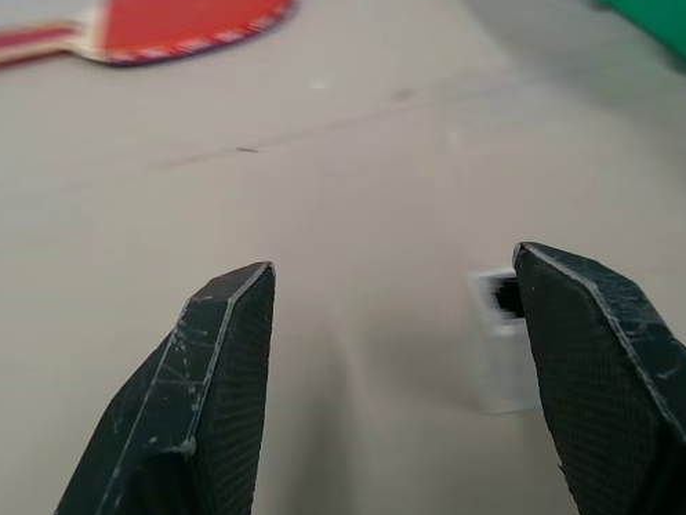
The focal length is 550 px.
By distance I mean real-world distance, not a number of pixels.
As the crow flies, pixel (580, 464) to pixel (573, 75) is 23.7 centimetres.
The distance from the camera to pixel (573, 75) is 26.4 centimetres.
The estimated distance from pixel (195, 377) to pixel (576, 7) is 34.3 centimetres.
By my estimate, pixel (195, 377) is 6.5 centimetres from the camera.
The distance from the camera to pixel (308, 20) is 37.8 centimetres.
